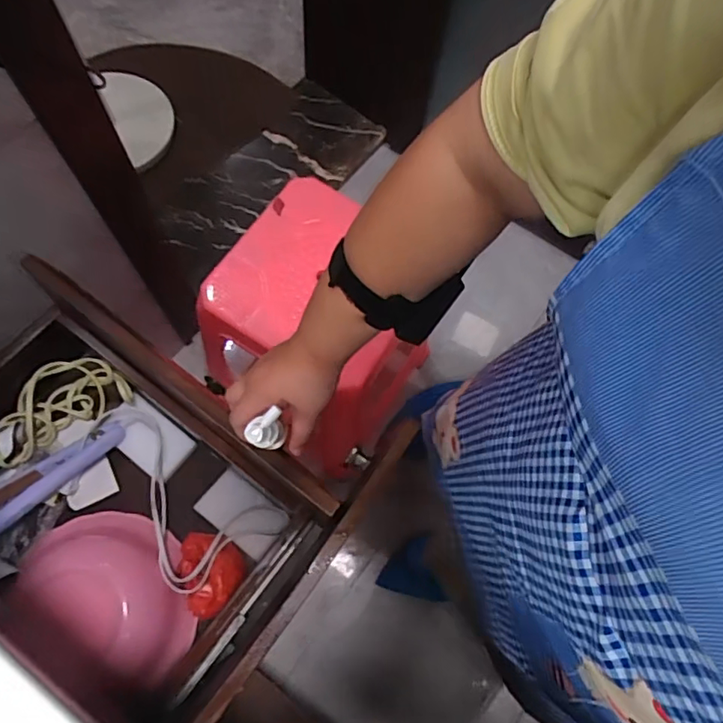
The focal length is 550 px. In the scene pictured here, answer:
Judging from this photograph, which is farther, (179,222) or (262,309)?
(179,222)

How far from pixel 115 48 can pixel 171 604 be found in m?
1.449

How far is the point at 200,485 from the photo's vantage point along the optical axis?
28.03 inches

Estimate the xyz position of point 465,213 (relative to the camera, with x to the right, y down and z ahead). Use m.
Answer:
(0.066, -0.094, 0.346)

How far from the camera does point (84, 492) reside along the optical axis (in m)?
0.663

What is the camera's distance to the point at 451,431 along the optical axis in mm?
600

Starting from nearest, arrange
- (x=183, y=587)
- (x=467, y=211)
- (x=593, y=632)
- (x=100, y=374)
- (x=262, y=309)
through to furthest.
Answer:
(x=593, y=632) → (x=467, y=211) → (x=183, y=587) → (x=100, y=374) → (x=262, y=309)

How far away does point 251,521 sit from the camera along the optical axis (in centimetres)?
65.0

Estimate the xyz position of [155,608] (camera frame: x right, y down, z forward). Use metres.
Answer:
(-0.223, 0.268, 0.612)

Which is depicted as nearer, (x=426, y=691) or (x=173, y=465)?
(x=173, y=465)

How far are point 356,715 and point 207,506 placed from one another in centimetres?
65.8

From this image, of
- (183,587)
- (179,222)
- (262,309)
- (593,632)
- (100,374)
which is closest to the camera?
(593,632)

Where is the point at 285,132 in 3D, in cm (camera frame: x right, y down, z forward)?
(-19.2, -59.0, 142.3)

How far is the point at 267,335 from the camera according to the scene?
0.799 meters

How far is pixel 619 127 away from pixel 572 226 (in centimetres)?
7.4

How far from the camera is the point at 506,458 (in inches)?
16.31

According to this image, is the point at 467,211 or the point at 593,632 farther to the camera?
the point at 467,211

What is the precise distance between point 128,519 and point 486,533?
0.415m

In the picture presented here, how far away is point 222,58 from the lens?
1.434 m

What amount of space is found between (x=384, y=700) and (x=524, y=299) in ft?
2.954

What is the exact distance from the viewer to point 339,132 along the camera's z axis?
4.702 feet

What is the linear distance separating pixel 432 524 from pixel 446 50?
0.906 meters

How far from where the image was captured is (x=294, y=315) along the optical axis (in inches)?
31.45
